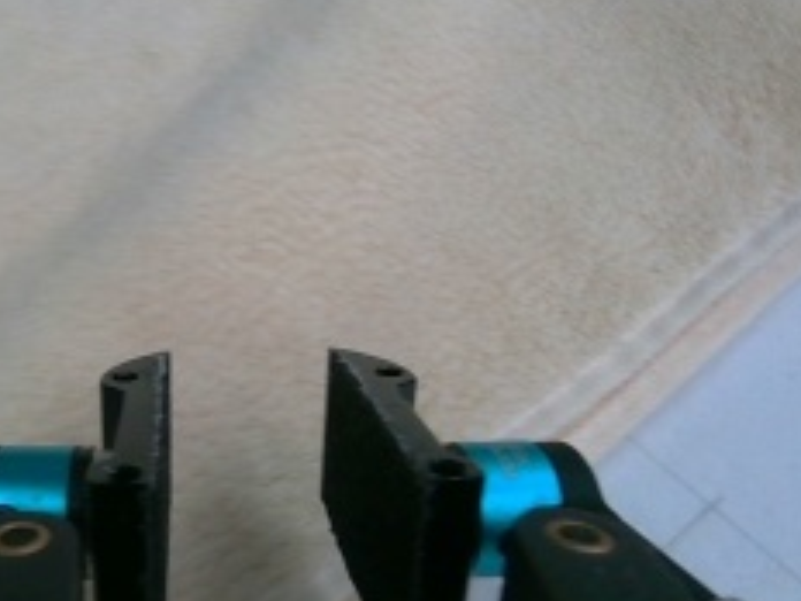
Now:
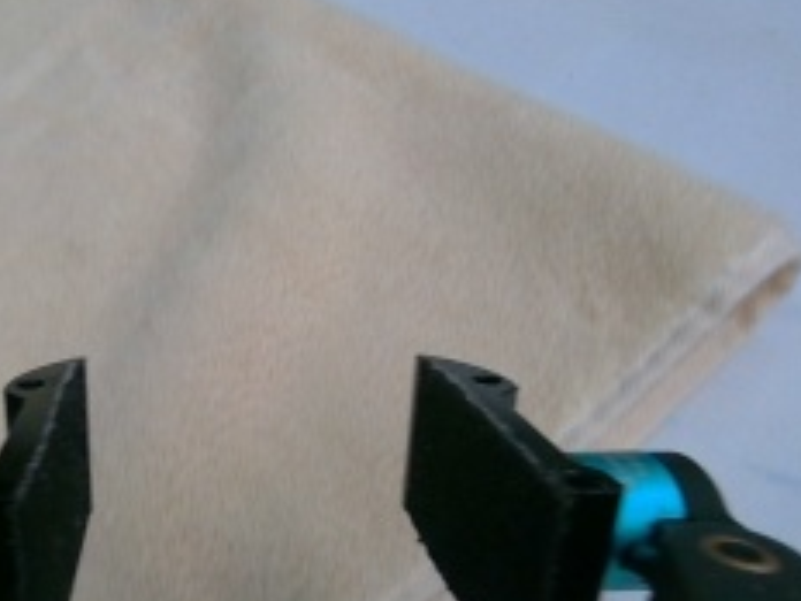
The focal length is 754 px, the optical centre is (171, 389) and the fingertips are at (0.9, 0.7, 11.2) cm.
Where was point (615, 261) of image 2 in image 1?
[776, 85]
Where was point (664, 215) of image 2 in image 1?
out of view
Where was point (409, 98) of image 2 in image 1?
out of view
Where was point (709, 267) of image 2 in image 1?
out of view
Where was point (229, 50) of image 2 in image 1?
out of view
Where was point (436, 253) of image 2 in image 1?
[562, 77]
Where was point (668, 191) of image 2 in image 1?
out of view
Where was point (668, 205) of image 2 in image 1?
out of view
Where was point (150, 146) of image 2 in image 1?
out of view
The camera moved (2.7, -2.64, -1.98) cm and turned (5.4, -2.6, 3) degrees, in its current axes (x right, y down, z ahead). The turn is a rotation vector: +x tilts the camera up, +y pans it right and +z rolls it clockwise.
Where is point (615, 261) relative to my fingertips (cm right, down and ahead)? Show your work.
Match in image 1: (776, 85)
Lens distortion: small
With the camera's turn undone = (776, 85) rotated by (-5.4, 2.6, -3) degrees = (796, 123)
Parallax in x = 796 − 615 = 181 px
Pixels from centre = 796 − 171 = 625 px
Depth = (focal length × move right − pixels from centre × move ahead) ÷ parallax = (754 × 2.7 − 625 × (-1.98)) ÷ 181 = (2035.8 − (-1237.5)) ÷ 181 = 3273.3 ÷ 181 = 18.1 cm
Right of the camera = (x − centre x) × depth ÷ focal length = (615 − 171) × 18.1 ÷ 754 = 10.7 cm
Down from the camera = (y − centre y) × depth ÷ focal length = (261 − 389) × 18.1 ÷ 754 = -3.1 cm
From the fingertips = (right, down, depth) − fingertips = (10.7, -3.1, 18.1) − (0.9, 0.7, 11.2) = (9.8, -3.8, 6.9) cm
Between the fingers? no
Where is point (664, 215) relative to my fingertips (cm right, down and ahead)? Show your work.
Match in image 1: out of view, so can't triangulate
Depth ≈ 17.7 cm
Right of the camera = (x − centre x) × depth ÷ focal length = (664 − 171) × 17.7 ÷ 754 = 11.6 cm
Down from the camera = (y − centre y) × depth ÷ focal length = (215 − 389) × 17.7 ÷ 754 = -4.1 cm
From the fingertips = (right, down, depth) − fingertips = (11.6, -4.1, 17.7) − (0.9, 0.7, 11.2) = (10.7, -4.8, 6.5) cm
Between the fingers? no
